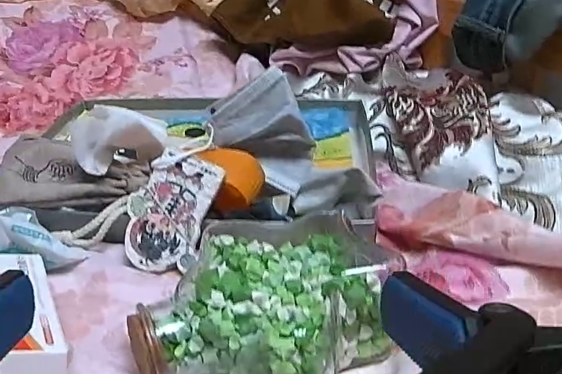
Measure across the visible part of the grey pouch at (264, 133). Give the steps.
Physical span: about 9.9 cm
Edge pixels: (237, 91), (299, 188)
Apparent span = sqrt((299 - 237)^2 + (188 - 91)^2) = 115 px
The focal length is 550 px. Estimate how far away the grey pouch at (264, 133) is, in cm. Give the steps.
Depth = focal length * physical span / apparent span = 550 * 9.9 / 115 = 47.3 cm
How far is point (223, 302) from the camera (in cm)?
31.5
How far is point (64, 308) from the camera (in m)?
0.367
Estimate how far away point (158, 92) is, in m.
0.777
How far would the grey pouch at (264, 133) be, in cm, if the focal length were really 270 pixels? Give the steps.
Depth = focal length * physical span / apparent span = 270 * 9.9 / 115 = 23.2 cm
